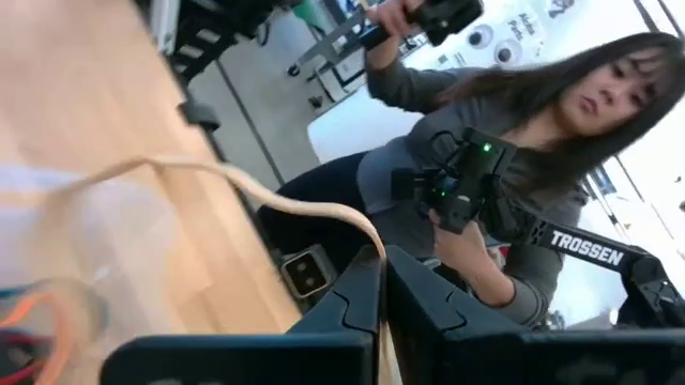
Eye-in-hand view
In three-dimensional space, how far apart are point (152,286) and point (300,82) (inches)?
About 146.6 in apart.
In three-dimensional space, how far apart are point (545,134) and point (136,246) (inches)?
About 27.2 in apart.
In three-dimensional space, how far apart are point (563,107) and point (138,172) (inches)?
About 27.0 in apart.
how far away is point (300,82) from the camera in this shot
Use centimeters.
Its depth is about 373.1 cm.
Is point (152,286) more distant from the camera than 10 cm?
yep
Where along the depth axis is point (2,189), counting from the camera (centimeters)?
Depth: 20.4 cm.
